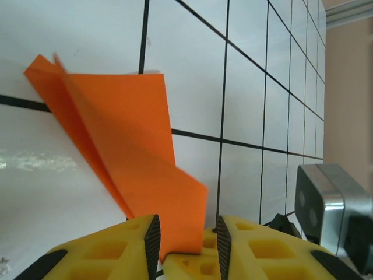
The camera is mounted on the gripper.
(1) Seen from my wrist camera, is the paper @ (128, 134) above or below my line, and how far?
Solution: 14 mm up
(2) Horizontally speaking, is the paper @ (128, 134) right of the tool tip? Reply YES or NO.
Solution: NO
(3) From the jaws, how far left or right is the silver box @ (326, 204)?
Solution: 69 mm right
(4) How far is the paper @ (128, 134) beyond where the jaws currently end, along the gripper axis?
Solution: 59 mm
